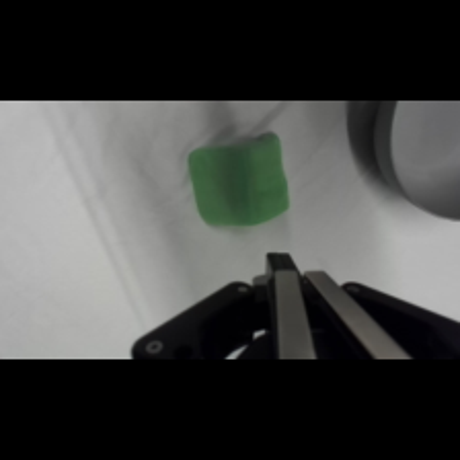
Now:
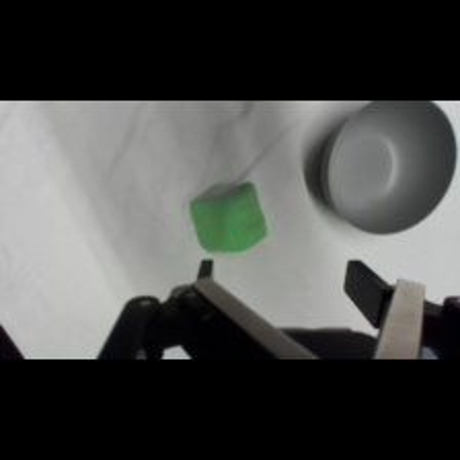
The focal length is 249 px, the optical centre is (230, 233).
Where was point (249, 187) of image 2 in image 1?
[271, 140]
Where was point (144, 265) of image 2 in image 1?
[127, 235]
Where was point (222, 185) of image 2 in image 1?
[235, 134]
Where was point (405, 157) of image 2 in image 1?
out of view
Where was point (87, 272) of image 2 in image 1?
[54, 236]
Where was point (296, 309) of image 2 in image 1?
hidden
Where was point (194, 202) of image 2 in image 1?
[194, 153]
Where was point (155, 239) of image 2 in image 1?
[141, 201]
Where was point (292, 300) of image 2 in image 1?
hidden
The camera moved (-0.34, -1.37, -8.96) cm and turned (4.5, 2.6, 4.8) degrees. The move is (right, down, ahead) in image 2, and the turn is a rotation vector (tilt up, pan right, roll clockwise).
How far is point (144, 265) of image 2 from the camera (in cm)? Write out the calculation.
Match in image 1: (127, 235)
Lens distortion: small
With the camera's turn undone = (127, 235) rotated by (-4.5, -2.6, -4.8) degrees = (114, 264)
Parallax in x = 114 - 144 = -30 px
Pixels from centre = 114 - 230 = -116 px
Depth = (focal length * move right - pixels from centre * move ahead) / parallax = (249 * (-0.34) - (-116) * (-8.96)) / (-30) = (-84.66 - 1039.36) / (-30) = -1124.02 / (-30) = 37.5 cm
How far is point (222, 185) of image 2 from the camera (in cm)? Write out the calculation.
Match in image 1: (235, 134)
Lens distortion: small
With the camera's turn undone = (235, 134) rotated by (-4.5, -2.6, -4.8) degrees = (216, 156)
Parallax in y = 156 - 185 = -29 px
Pixels from centre = 156 - 233 = -77 px
Depth = (focal length * move down - pixels from centre * move ahead) / parallax = (249 * (-1.37) - (-77) * (-8.96)) / (-29) = (-341.13 - 689.92) / (-29) = -1031.05 / (-29) = 35.6 cm
